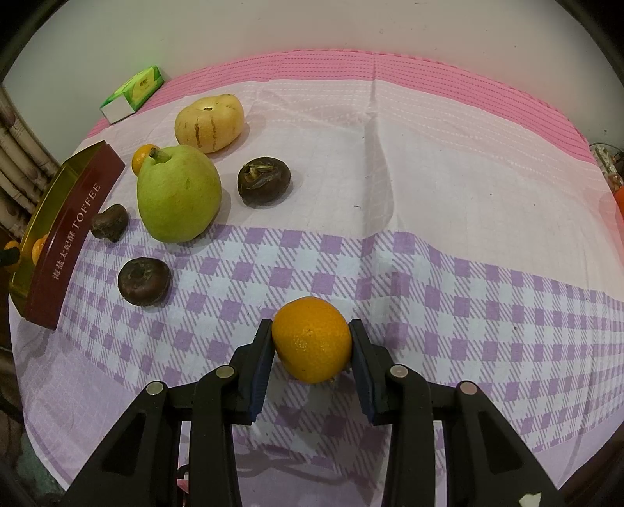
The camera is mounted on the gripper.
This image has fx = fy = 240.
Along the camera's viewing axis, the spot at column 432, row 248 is 132 millimeters out.
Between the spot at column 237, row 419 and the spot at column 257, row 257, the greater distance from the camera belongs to the spot at column 257, row 257.
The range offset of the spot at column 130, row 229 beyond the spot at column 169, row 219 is 52 millimeters.
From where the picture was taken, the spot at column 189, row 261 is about 155 millimeters away.
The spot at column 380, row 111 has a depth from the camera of 200 millimeters.
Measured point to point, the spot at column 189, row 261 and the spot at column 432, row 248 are 161 millimeters apart.
